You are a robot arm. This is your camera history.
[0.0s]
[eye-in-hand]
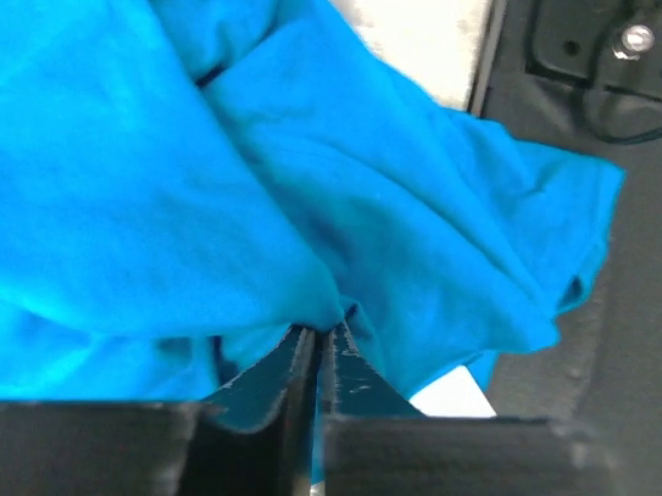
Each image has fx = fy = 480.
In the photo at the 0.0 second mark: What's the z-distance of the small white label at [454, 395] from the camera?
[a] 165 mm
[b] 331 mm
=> a
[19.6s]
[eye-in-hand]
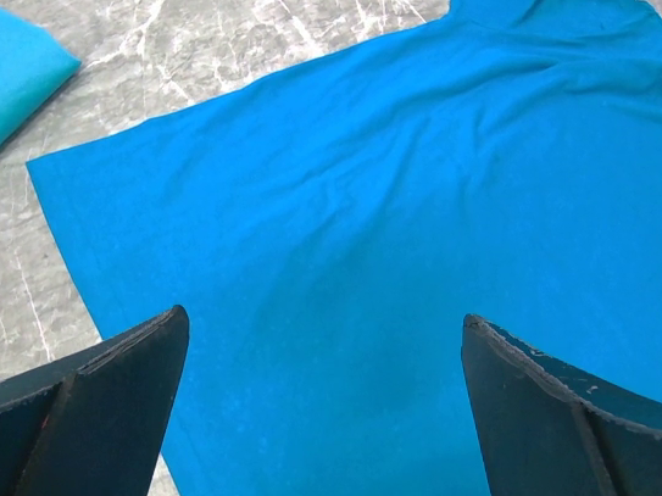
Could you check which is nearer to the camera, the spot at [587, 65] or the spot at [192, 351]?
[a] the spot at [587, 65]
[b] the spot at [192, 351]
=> b
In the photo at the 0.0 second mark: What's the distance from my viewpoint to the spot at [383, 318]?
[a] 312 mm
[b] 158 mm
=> b
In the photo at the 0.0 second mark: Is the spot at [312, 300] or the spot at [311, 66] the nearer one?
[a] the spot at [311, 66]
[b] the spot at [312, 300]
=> b
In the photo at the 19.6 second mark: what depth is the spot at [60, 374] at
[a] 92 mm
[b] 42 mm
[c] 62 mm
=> a
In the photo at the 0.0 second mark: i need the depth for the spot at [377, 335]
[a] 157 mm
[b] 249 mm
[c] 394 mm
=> a
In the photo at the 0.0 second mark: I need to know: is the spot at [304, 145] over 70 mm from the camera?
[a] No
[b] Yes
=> b
